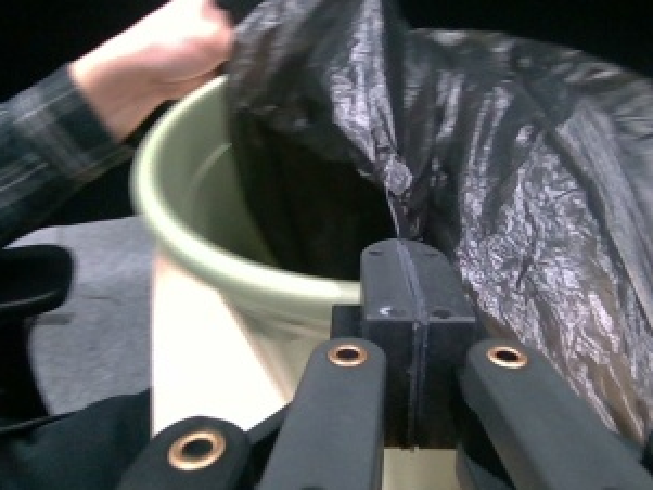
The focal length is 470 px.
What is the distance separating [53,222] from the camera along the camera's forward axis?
1356mm

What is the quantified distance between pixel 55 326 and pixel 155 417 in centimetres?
121.4

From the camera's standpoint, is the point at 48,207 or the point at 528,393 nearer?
the point at 528,393

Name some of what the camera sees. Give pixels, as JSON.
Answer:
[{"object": "film", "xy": [543, 200]}]

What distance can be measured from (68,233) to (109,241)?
17.9 centimetres

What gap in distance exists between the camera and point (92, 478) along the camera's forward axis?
1.266ft

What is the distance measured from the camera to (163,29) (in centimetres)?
33.7

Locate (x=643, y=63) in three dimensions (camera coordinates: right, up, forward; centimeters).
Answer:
(97.2, 55.6, 138.4)

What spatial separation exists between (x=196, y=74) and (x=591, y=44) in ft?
4.525

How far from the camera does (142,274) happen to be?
4.853 feet

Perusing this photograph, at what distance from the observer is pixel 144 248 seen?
157.5 cm

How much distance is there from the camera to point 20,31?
1.030 m

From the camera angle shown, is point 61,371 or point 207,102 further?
point 61,371

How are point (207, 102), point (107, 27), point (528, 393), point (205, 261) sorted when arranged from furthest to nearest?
1. point (107, 27)
2. point (207, 102)
3. point (205, 261)
4. point (528, 393)

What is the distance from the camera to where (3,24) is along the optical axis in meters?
1.016

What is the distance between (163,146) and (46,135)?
0.679ft

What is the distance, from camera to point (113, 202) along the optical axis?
1342mm

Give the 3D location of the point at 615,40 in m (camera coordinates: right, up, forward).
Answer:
(0.845, 0.601, 1.325)
